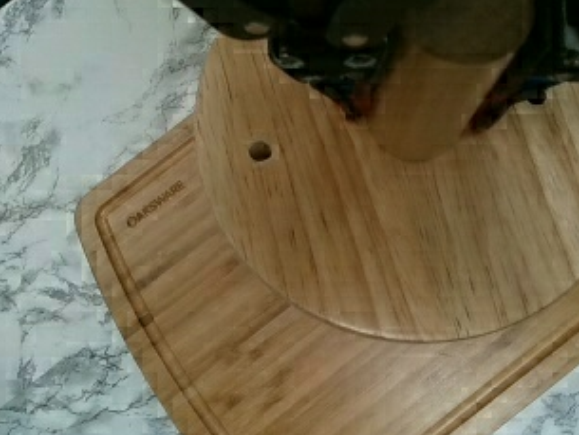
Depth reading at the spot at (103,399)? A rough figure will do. 0.42 m.
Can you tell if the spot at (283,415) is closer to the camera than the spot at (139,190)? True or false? True.
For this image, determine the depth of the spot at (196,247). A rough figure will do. 0.41 m.
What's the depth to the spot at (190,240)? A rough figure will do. 0.41 m.
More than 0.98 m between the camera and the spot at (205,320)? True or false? False.
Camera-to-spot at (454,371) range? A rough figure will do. 0.36 m.
